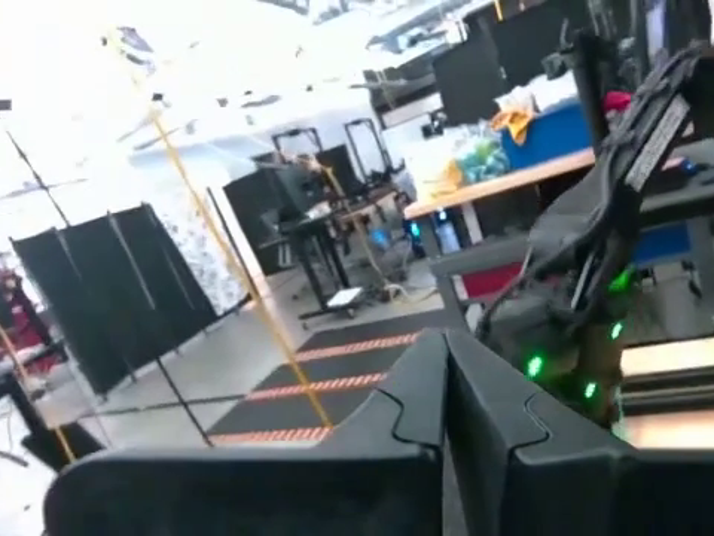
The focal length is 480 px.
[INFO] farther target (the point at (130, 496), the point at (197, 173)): point at (197, 173)
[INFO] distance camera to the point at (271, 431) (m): 2.9
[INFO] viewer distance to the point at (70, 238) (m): 5.0
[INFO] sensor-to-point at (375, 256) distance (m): 5.0
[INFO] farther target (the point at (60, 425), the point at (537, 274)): point at (60, 425)
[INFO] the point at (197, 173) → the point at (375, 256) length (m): 2.3
